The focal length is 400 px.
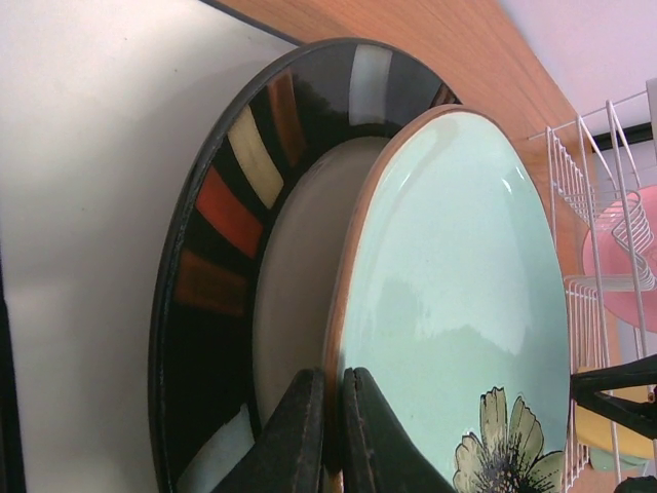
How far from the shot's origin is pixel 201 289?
0.317ft

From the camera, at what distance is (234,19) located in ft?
0.488

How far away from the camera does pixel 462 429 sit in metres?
0.166

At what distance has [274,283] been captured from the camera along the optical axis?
0.398 ft

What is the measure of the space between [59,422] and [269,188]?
0.256 ft

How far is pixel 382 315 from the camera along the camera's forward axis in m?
0.134

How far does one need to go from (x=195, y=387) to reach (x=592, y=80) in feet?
2.436

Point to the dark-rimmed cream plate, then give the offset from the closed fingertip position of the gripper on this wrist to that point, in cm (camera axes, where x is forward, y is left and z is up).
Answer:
(209, 257), offset (0.4, 3.0, 3.2)

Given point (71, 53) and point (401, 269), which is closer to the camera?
point (71, 53)

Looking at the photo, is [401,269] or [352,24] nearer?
[401,269]

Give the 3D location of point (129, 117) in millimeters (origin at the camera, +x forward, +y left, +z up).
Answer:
(114, 56, 37)

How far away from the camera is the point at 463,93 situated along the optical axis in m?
0.316

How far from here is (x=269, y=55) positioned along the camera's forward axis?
160 millimetres

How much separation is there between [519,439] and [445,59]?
0.254m

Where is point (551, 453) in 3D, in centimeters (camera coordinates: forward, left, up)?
(20.0, -11.4, -10.3)

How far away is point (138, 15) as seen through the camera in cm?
12.0

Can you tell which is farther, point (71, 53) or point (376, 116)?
point (376, 116)

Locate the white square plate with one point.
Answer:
(93, 185)

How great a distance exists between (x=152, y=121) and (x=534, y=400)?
0.698 feet
